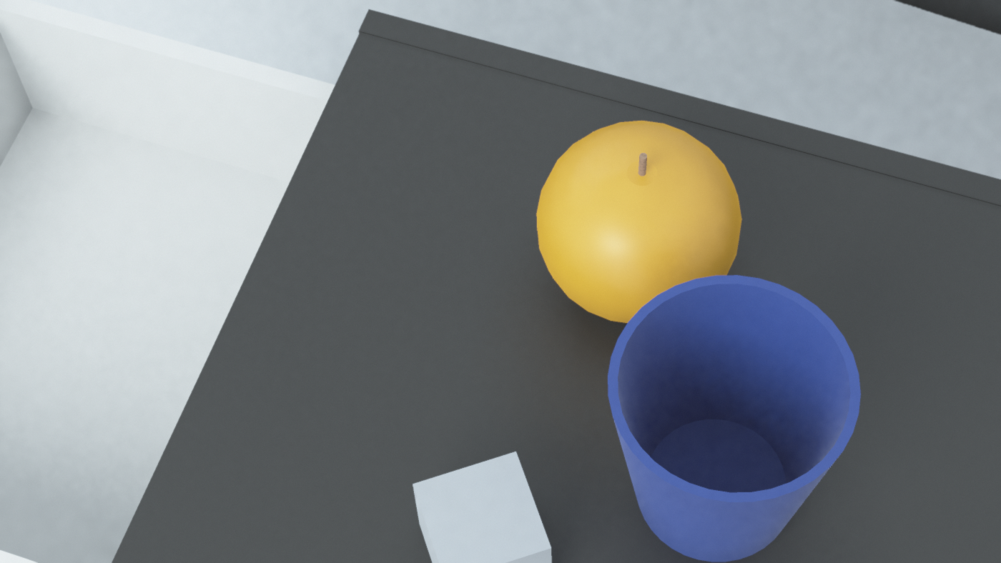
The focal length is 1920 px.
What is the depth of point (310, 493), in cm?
64.1
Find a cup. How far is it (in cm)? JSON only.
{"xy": [729, 411], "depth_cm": 64.0}
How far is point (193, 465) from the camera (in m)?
0.65
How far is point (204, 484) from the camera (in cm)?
64.3
